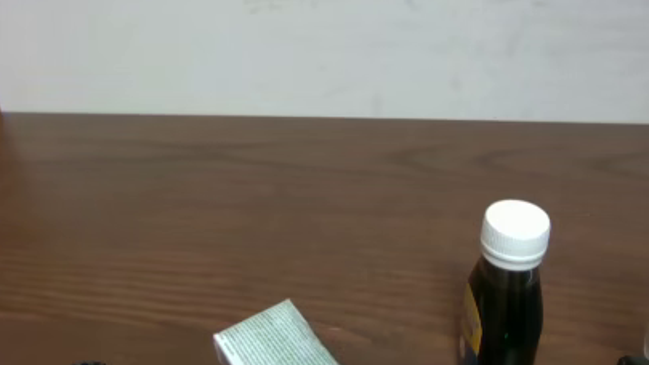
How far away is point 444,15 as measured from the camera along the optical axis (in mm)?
538

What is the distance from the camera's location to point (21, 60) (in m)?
0.66

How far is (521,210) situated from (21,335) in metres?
0.32

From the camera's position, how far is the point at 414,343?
31.2cm

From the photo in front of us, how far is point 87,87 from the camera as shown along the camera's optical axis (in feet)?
2.16

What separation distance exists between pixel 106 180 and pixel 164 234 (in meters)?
0.13

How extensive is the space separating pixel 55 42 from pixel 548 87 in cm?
57.1

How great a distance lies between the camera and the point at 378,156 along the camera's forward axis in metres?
0.53

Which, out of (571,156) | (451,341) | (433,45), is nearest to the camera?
(451,341)

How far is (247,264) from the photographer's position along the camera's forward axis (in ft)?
1.28

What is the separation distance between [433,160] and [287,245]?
18.7 cm

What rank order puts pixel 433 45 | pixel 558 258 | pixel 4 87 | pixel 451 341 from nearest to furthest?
pixel 451 341 → pixel 558 258 → pixel 433 45 → pixel 4 87

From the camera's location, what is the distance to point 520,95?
566 mm

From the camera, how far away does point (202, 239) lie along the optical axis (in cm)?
42.2

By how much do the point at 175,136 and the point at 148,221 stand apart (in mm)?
174

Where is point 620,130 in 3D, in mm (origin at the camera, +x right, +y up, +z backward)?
(323, 57, -551)

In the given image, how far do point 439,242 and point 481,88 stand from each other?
0.800 ft

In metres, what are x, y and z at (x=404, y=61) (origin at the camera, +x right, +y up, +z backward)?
(0.088, 0.132, -0.570)

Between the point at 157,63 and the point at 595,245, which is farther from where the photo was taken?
the point at 157,63

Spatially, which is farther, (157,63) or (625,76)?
(157,63)

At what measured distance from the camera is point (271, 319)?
292 millimetres

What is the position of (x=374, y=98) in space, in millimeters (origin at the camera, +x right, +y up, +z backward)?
(57, 96, -598)

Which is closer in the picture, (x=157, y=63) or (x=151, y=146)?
(x=151, y=146)
